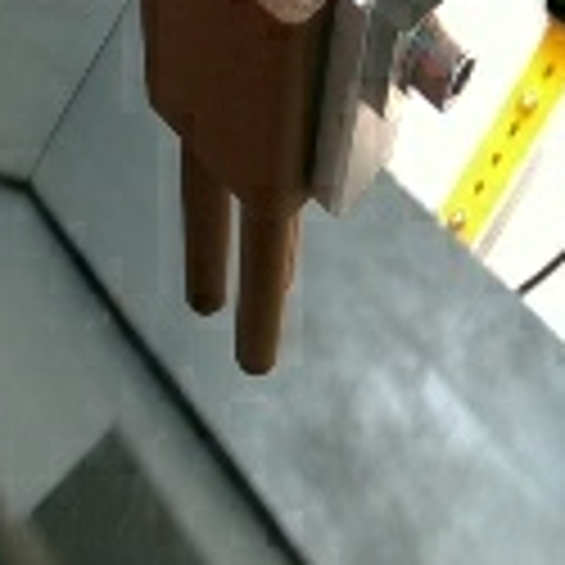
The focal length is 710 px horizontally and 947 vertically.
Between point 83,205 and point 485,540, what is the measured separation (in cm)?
28.2

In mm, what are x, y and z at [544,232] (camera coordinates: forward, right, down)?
(555, 198, -29)

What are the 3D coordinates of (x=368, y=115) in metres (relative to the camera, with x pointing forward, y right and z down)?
(0.116, 0.014, -0.021)

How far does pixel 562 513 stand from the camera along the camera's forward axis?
39.4cm

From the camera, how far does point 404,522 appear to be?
37.9 cm

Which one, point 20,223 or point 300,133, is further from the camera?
point 20,223

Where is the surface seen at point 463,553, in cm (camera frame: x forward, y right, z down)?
(37.6, 9.1, 10.3)

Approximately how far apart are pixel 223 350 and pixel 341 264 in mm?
91

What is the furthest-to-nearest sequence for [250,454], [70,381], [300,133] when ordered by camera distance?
1. [250,454]
2. [70,381]
3. [300,133]

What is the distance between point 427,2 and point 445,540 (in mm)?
306

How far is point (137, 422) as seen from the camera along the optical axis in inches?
14.32

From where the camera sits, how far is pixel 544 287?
1.807 feet

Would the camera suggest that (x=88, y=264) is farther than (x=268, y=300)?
Yes

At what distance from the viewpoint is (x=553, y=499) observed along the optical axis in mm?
397

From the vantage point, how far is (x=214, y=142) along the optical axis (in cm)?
12.9

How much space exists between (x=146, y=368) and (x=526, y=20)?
0.370m

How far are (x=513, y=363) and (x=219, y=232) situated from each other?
306 mm

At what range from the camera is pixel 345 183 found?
0.405 feet

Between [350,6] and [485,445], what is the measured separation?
0.334m

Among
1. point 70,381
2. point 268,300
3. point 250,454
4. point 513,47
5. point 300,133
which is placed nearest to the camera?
point 300,133

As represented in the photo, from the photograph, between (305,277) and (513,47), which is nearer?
(305,277)

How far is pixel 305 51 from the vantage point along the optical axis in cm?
10.9

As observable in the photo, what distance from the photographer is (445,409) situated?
0.415 metres
